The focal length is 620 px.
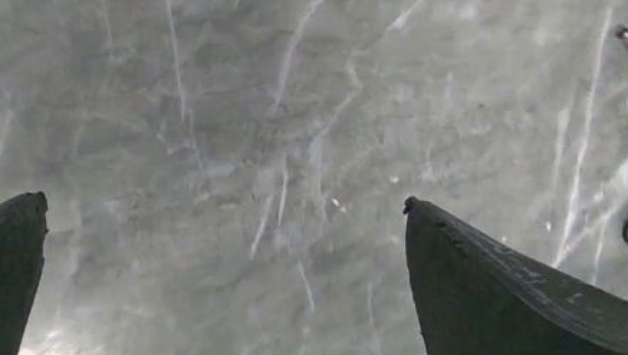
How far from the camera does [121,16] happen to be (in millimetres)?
212

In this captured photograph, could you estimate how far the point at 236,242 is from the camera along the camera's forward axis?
0.779 feet

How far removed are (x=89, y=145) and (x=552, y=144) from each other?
195 millimetres

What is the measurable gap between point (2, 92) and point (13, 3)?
1.21 inches

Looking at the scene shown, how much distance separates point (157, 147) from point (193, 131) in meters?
0.01

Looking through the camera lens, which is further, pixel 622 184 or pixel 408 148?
pixel 622 184

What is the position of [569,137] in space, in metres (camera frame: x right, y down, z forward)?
(0.111, -0.018, 0.284)

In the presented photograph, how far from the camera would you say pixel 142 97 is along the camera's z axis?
21.8 cm

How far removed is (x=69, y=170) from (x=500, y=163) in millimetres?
176

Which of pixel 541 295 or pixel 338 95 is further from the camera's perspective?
pixel 338 95

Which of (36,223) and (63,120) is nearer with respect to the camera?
(36,223)

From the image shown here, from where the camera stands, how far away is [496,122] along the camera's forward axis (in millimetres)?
270

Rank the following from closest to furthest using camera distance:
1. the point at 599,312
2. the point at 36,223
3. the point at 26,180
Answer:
1. the point at 599,312
2. the point at 36,223
3. the point at 26,180

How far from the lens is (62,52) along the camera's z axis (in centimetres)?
20.6

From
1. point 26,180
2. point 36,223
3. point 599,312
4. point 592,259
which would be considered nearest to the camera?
point 599,312

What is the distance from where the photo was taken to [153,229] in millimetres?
226

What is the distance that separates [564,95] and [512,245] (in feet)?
0.23

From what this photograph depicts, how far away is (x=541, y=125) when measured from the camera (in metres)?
0.28

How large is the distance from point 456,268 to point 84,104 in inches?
5.86

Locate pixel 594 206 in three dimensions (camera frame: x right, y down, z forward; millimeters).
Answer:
(125, 12, 293)

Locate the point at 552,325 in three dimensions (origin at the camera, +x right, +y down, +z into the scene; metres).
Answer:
(0.030, 0.018, 0.083)

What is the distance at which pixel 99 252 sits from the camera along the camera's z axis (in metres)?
0.22

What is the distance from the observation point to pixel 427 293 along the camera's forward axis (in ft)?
0.44
